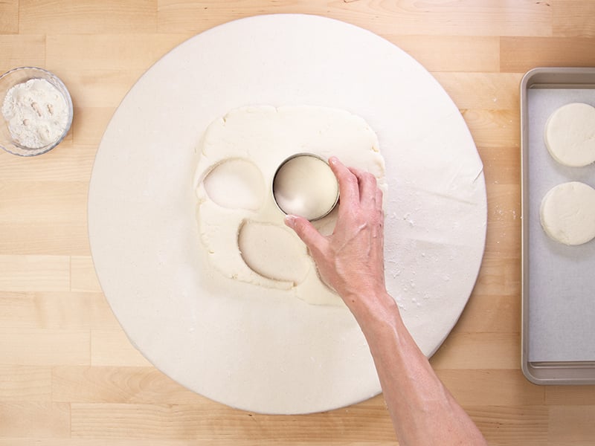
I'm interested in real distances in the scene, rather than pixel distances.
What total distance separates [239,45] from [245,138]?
194 millimetres

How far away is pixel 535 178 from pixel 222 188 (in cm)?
64

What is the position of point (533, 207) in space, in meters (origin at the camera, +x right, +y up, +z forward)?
(0.49, 0.03, 1.00)

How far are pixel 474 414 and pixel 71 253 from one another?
0.89 m

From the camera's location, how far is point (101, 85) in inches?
39.4

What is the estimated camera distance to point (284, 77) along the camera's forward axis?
0.95 meters

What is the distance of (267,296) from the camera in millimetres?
938

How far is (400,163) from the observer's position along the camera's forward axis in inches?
37.3

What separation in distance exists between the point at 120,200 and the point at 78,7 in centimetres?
42

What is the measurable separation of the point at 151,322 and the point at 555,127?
0.90 metres

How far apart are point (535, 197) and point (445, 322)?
32 cm

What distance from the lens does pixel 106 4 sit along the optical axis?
3.29 feet

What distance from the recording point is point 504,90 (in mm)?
1006

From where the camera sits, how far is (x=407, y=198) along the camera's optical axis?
3.10 ft

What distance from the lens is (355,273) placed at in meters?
0.81

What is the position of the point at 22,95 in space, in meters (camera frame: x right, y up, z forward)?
(-0.55, 0.26, 0.98)

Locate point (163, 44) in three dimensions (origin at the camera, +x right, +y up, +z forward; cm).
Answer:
(-28, 37, 100)

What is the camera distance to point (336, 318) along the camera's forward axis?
0.94 m
